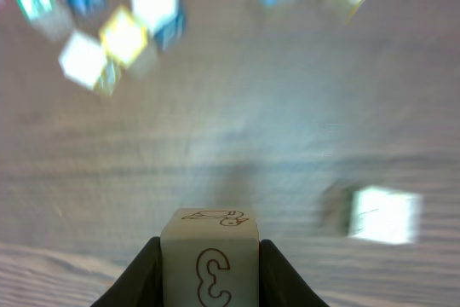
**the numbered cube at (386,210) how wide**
About 0.055 meters across.

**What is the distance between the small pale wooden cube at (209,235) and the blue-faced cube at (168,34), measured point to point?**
Around 0.208 meters, point to point.

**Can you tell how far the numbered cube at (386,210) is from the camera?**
Looks like 0.219 meters.

